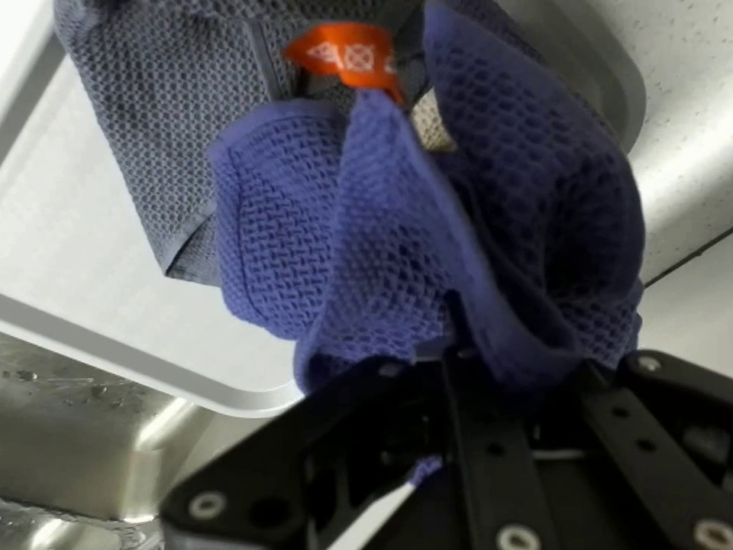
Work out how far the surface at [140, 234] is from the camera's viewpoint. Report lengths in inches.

The depth is 14.8 in.

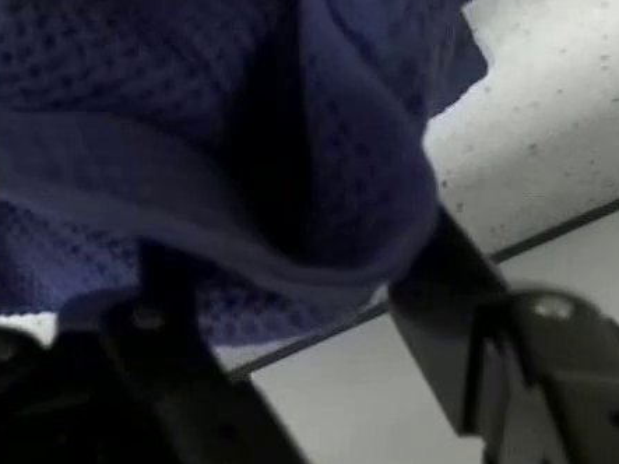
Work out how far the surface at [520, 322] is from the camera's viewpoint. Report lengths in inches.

The depth is 4.9 in.

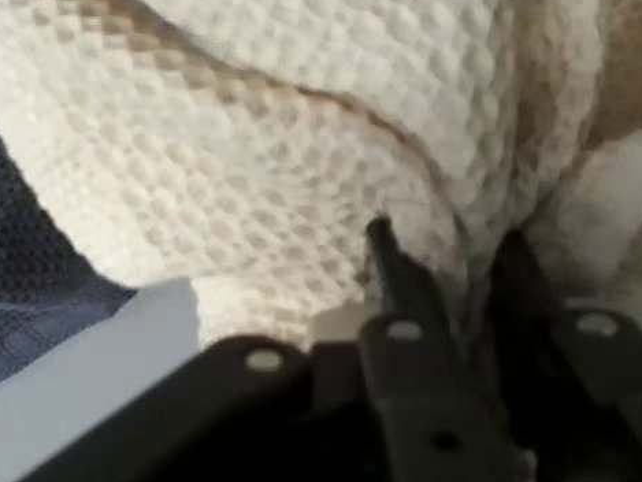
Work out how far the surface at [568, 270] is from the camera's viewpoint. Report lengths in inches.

The depth is 6.2 in.

